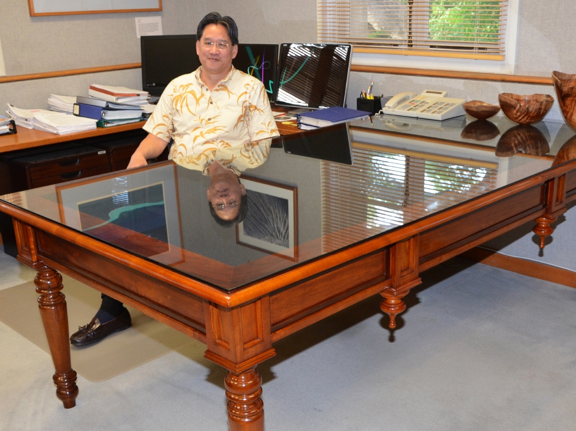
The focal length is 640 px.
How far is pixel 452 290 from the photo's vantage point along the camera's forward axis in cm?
295

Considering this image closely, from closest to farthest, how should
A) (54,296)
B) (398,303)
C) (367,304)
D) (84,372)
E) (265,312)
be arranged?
(265,312), (398,303), (54,296), (84,372), (367,304)

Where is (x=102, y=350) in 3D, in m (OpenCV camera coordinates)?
(-0.73, 0.54, 2.54)

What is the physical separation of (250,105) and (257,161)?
569mm

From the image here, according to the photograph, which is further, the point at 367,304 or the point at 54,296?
the point at 367,304

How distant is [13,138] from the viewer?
3.13 m

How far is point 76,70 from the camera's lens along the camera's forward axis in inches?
148

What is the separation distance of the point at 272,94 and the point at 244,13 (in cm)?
74

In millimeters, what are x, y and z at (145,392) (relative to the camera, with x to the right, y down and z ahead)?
(-498, 619, 2237)

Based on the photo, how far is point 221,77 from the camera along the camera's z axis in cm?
254

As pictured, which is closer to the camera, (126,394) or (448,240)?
(448,240)

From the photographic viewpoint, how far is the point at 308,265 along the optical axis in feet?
4.22

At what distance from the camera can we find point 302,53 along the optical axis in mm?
3384

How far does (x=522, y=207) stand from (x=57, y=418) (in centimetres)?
163

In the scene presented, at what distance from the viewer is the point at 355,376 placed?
90.1 inches

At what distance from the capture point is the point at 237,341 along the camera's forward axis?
4.20 feet

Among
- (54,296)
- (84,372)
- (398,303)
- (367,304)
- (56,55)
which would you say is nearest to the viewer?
(398,303)

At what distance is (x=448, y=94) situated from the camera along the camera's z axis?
3.05 meters

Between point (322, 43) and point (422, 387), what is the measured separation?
1857mm

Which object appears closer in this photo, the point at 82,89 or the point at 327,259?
the point at 327,259

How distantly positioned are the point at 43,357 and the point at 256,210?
1.41 m

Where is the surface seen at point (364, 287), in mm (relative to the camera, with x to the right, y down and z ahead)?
(180, 172, 1519)

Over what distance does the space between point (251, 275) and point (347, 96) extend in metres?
2.33
